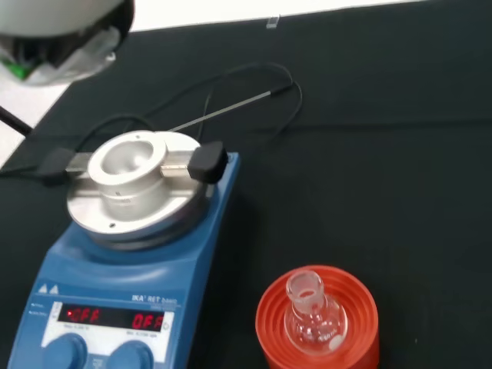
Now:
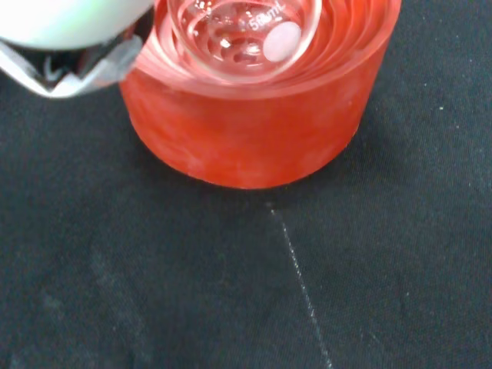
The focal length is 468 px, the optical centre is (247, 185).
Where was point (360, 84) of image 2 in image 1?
[371, 354]
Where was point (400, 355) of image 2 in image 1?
out of view
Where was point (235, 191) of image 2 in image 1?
out of view
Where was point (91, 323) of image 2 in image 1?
out of view
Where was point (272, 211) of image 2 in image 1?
out of view
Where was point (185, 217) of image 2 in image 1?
out of view
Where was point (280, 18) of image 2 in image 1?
[332, 332]
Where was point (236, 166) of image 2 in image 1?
out of view
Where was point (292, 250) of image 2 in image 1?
out of view
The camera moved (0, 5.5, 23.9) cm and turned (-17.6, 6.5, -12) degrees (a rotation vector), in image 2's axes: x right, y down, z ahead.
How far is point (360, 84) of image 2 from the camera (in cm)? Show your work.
In image 1: (371, 354)
Lens distortion: small
Corrected for the turn = (371, 354) rotated by (17.6, -6.5, 12) degrees = (289, 217)
Shift in y = 217 - 84 = 133 px
Pixels from centre = 217 - 185 = 32 px
Depth = (focal length × move down - pixels from centre × move ahead) / shift = (468 × 5.5 - 32 × 23.9) / 133 = (2574 - 764.8) / 133 = 1809.2 / 133 = 13.6 cm
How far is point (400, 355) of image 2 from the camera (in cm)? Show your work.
In image 1: out of view, so can't triangulate
Estimated depth ≈ 13.7 cm
